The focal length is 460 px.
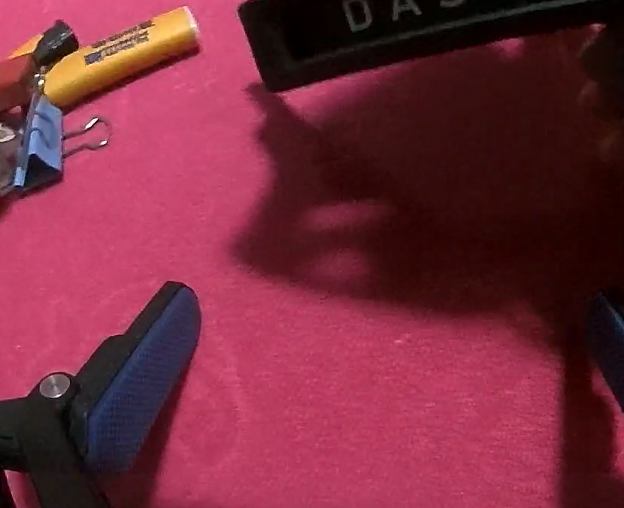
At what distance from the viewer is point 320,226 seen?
13.4cm

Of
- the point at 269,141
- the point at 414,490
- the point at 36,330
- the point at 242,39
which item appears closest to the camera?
the point at 414,490

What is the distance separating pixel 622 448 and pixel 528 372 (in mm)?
36

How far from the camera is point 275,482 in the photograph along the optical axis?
0.104 meters

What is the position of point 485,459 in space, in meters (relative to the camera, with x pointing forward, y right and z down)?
(0.102, 0.040, 0.053)

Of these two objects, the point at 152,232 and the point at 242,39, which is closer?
the point at 152,232

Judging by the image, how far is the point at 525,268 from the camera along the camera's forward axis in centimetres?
12.2

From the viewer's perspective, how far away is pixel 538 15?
0.057 m

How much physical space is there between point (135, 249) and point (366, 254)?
2.71 inches

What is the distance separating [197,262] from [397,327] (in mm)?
58

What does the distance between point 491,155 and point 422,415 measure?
3.34 inches

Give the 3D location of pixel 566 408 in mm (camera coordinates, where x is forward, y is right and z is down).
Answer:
(104, 64, 44)

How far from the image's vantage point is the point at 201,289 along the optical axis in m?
0.127

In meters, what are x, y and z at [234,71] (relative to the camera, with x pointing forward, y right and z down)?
(0.164, -0.031, -0.067)

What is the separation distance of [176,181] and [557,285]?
0.120 m

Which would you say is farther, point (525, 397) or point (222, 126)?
point (222, 126)

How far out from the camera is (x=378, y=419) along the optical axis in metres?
0.109

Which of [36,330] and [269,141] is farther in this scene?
[269,141]

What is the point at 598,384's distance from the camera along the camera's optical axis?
105 millimetres

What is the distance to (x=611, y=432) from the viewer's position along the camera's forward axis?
9.9 cm

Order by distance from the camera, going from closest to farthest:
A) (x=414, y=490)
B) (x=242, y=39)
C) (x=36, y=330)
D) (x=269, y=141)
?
(x=414, y=490), (x=36, y=330), (x=269, y=141), (x=242, y=39)

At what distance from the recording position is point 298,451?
4.23 inches

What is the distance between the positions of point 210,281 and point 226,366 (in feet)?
0.080
